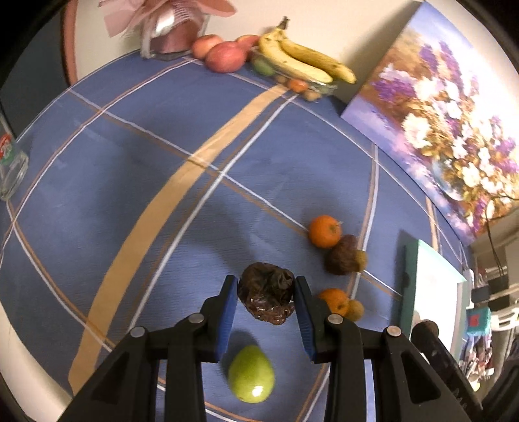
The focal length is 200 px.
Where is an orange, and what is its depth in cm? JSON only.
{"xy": [325, 231], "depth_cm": 20.0}
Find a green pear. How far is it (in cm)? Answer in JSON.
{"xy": [251, 373], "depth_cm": 12.5}
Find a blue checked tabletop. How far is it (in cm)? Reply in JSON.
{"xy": [129, 169], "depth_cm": 18.1}
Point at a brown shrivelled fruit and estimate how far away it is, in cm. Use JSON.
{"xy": [342, 256], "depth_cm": 19.6}
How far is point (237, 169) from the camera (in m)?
0.223
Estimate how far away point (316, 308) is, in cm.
8.2
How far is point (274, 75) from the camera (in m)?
0.322
